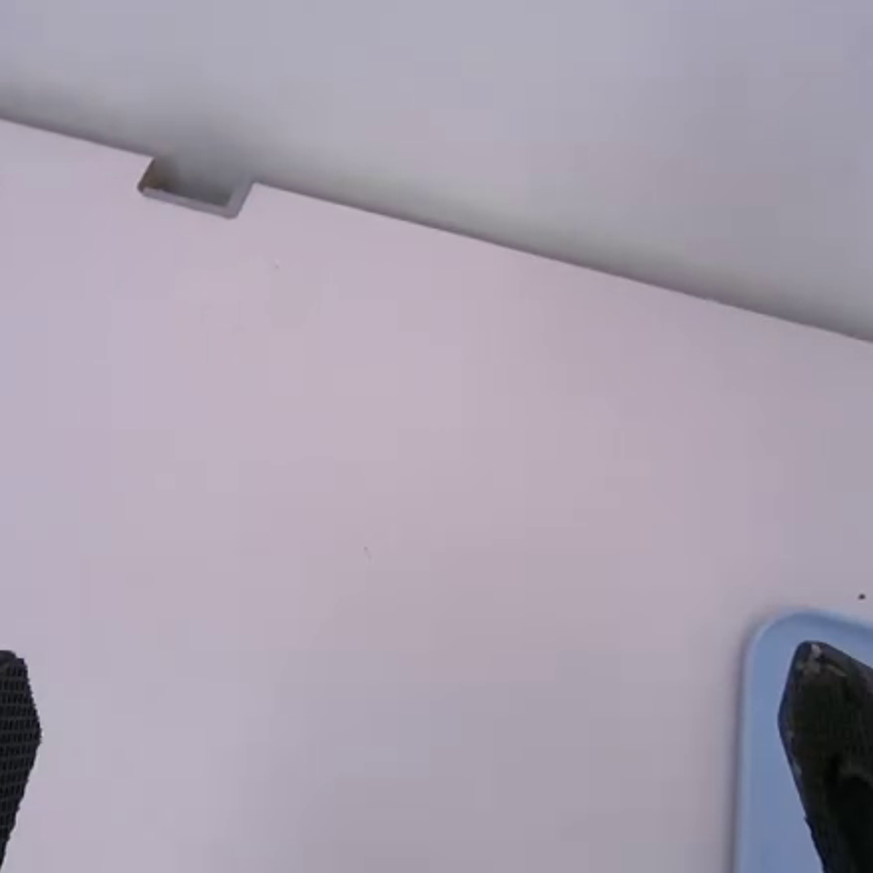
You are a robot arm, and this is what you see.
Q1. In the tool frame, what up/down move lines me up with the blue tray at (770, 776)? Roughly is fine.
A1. down: 23 cm

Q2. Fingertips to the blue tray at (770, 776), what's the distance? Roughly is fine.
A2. 33 cm

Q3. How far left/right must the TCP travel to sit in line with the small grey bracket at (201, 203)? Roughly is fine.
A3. left: 12 cm

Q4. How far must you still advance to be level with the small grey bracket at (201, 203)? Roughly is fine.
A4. 41 cm

